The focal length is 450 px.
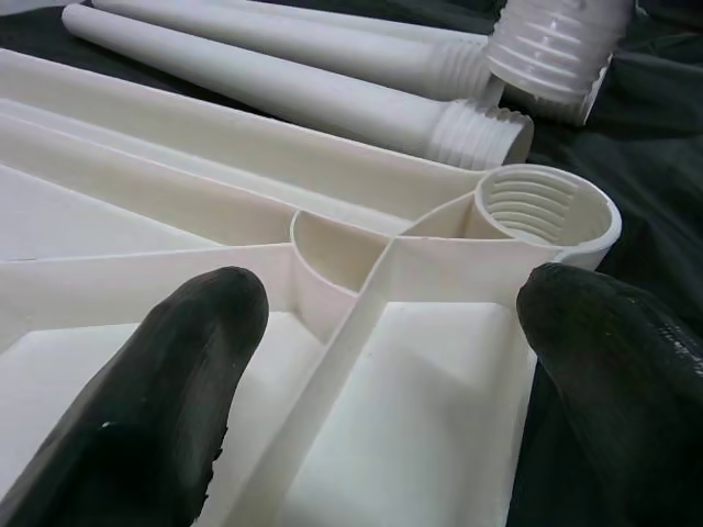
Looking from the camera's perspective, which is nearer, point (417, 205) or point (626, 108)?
point (417, 205)

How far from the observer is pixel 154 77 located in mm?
277

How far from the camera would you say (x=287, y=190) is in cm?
20.3

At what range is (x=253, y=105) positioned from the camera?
25.2 centimetres

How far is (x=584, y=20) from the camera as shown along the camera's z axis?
180mm

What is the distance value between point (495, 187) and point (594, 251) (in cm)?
4.5

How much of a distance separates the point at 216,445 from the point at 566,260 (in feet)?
0.370

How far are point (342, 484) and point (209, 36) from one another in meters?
0.293

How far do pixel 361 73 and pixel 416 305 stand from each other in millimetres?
173

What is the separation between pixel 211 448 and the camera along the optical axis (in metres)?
0.072

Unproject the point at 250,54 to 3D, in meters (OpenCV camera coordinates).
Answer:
(-0.058, -0.116, 0.249)

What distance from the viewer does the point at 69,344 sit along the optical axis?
0.495ft

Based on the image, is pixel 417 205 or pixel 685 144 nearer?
pixel 417 205

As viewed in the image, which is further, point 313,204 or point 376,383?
point 313,204

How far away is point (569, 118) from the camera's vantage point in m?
0.269

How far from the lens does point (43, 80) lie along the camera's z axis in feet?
0.772

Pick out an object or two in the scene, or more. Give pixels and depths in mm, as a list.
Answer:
- threaded corner socket (546, 209): 174 mm

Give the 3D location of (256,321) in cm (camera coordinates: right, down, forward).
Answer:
(-2.1, 1.2, 9.4)
